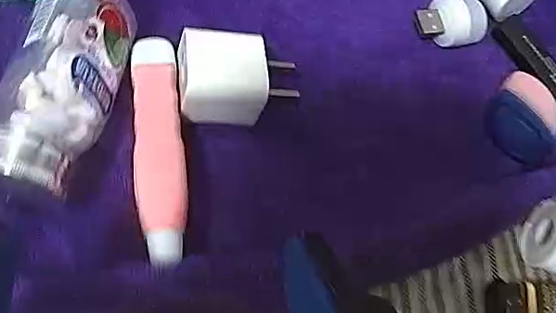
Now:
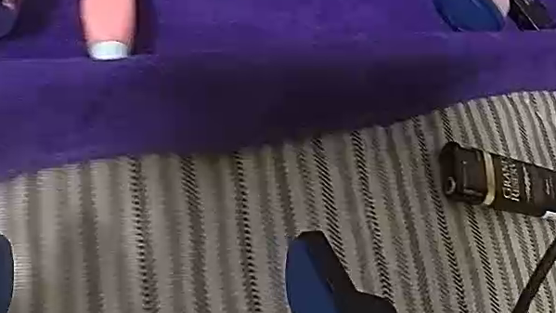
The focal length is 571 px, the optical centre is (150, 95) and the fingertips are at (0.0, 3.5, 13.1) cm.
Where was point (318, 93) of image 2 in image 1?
[371, 256]
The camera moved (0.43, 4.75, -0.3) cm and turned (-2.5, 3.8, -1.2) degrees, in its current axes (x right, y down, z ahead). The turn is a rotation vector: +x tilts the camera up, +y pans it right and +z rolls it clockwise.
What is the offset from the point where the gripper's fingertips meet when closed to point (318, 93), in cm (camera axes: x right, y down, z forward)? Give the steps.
Match in image 1: (371, 256)
Lens distortion: too large to triangulate
Depth by eye: about 17.0 cm
Right of the camera: about 5.2 cm
Down from the camera: about -0.1 cm
Offset = (right, down, depth) - fingertips = (5.2, -0.1, 17.0) - (0.0, 3.5, 13.1) = (5.2, -3.6, 3.9) cm
Between the fingers? no
